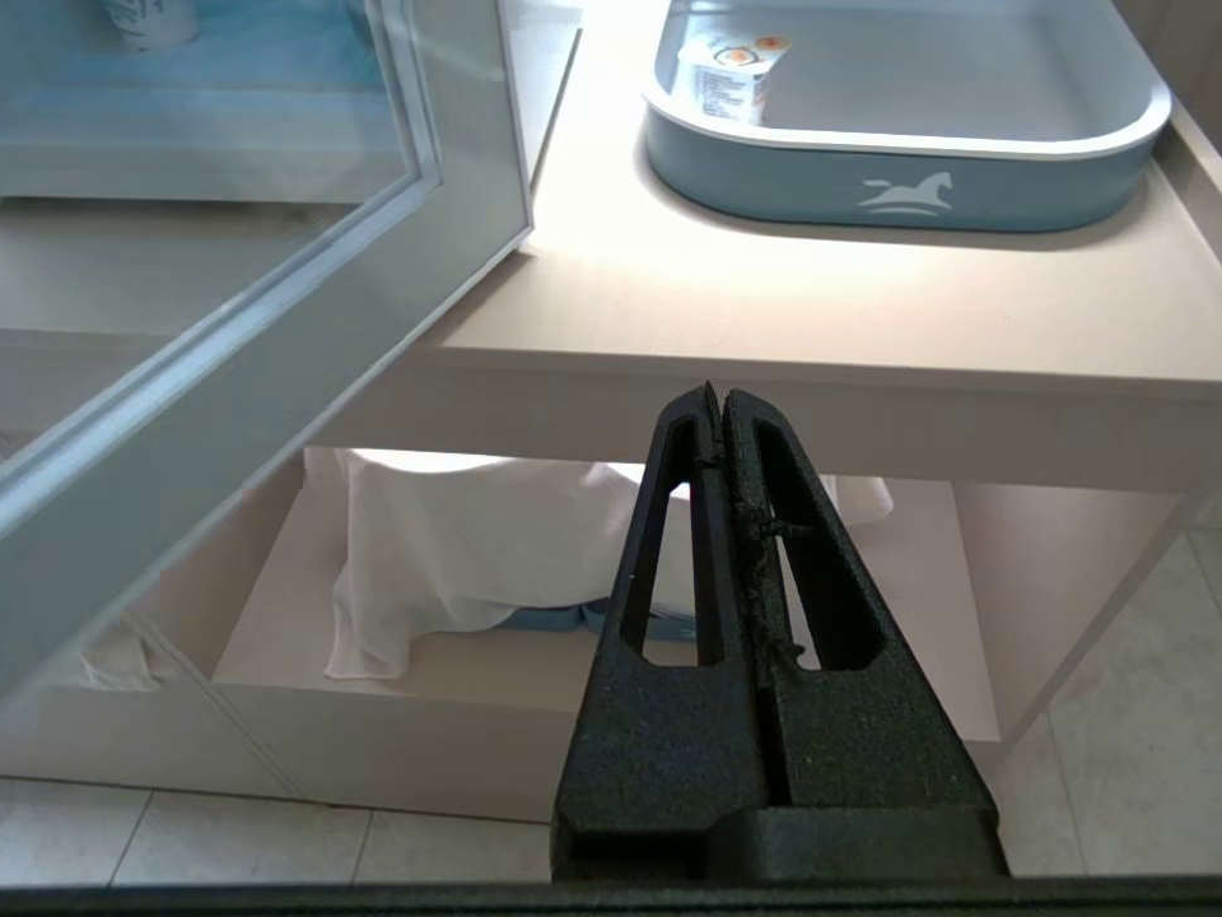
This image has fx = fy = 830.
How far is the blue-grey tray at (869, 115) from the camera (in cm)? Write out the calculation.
Actual size ≈ 32.2 cm
Opposite edges: (649, 115), (1169, 115)
Size in pixels = 1169 - 649 = 520 px
Distance = focal length · actual size / size in pixels = 830 · 32.2 / 520 = 51.4 cm
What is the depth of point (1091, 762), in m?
1.213
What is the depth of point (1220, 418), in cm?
46.1
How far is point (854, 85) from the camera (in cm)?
65.6
